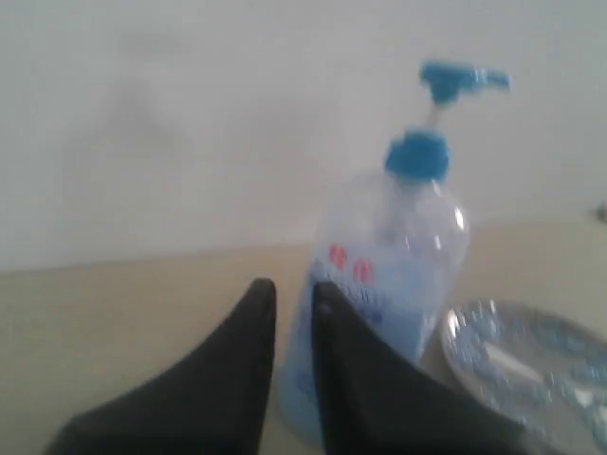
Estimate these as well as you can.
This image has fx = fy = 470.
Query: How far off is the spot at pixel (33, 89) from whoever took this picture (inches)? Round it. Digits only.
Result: 15
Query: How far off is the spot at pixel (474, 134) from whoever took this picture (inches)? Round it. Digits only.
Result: 25
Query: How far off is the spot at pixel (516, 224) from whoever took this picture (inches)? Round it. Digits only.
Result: 31
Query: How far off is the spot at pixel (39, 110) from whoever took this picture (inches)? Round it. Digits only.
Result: 16
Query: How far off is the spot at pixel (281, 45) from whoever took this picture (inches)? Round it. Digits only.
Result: 18
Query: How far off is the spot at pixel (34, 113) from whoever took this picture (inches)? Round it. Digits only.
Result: 16
